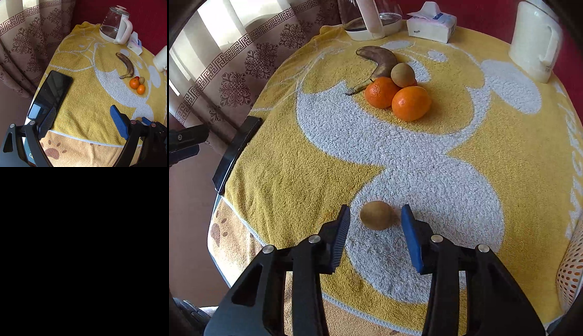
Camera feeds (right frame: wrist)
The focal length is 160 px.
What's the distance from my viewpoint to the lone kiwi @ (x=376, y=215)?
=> The depth is 4.8 in.
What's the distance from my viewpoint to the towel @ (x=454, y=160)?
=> The depth is 5.7 in.
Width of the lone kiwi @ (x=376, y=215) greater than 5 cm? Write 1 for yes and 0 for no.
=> 0
